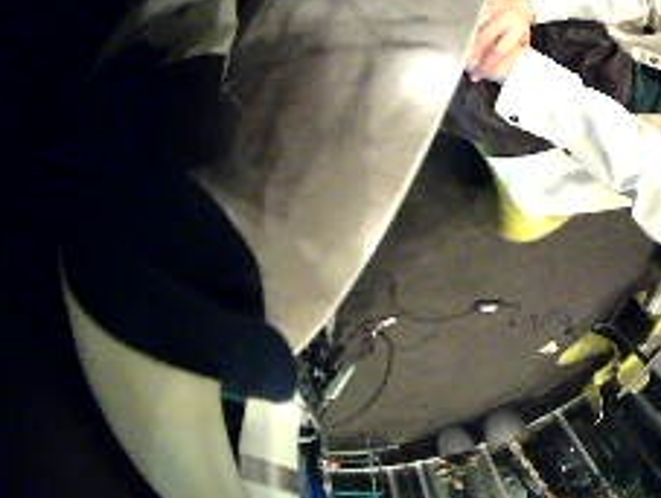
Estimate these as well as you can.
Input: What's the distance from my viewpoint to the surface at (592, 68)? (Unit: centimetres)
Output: Around 9.1 cm
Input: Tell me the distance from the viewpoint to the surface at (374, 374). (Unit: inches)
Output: Around 59.0 in
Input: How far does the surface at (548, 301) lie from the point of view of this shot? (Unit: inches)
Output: Around 36.9 in
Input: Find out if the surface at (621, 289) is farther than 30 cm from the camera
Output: Yes
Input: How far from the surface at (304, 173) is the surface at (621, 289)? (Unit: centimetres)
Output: Around 259.1 cm
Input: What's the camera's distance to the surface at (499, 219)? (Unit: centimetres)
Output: Around 46.2 cm
